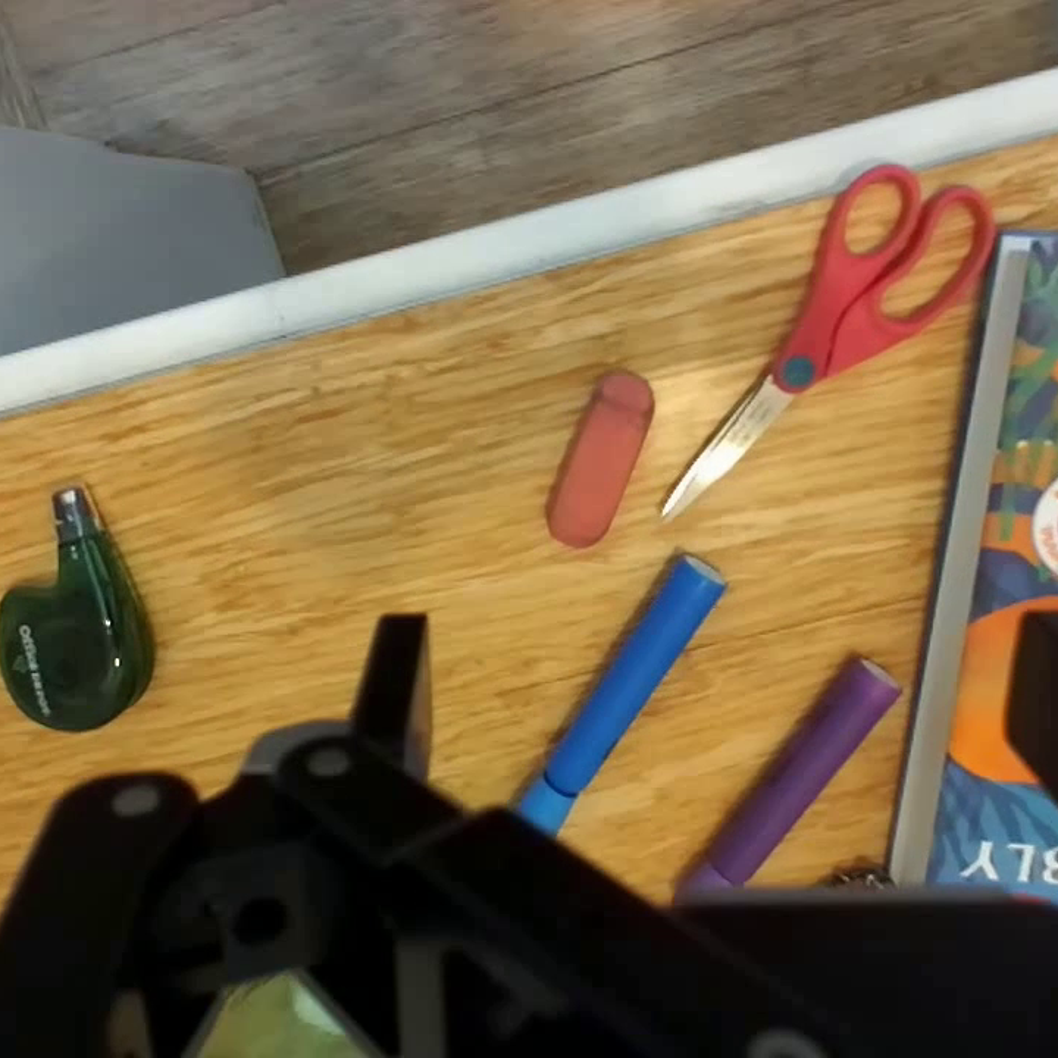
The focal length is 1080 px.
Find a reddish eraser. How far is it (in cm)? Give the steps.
Pixel: (617, 416)
Opposite edges: (566, 545), (634, 374)
Apparent span = √((634 − 566)² + (545 − 374)²) = 184 px
Physical span ≈ 6.1 cm
Depth = focal length × physical span / apparent span = 1080 × 6.1 / 184 = 35.8 cm
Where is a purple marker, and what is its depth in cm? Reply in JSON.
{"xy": [858, 695], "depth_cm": 36.1}
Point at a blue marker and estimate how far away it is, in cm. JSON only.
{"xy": [695, 585], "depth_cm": 35.7}
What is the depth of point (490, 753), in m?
0.391
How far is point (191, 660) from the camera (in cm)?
38.4
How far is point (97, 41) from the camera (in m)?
1.030
